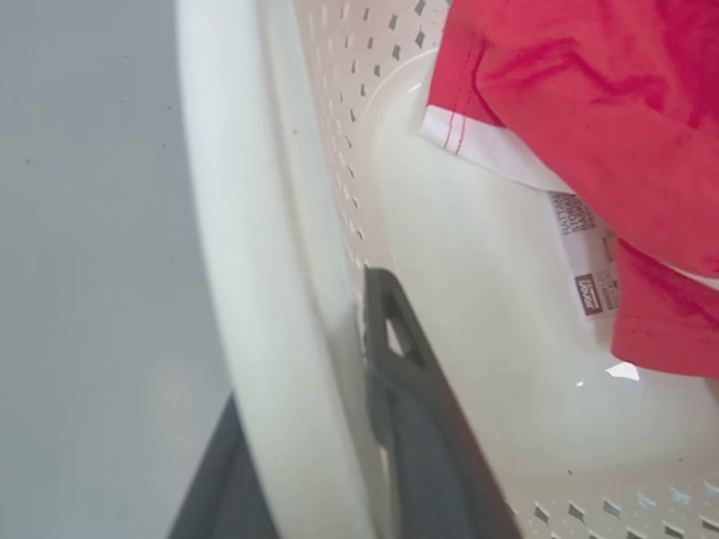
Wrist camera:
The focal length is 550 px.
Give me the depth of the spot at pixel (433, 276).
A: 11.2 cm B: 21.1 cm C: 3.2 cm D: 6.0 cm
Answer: B
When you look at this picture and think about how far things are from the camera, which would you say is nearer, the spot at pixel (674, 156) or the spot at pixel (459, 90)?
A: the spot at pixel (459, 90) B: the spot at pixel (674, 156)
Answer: B
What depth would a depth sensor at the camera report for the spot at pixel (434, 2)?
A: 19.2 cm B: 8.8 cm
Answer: A
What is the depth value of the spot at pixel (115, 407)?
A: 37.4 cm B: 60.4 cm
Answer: A
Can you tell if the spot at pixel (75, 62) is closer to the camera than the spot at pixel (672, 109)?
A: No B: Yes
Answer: A
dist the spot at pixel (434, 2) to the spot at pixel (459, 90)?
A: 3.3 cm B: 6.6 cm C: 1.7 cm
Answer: A
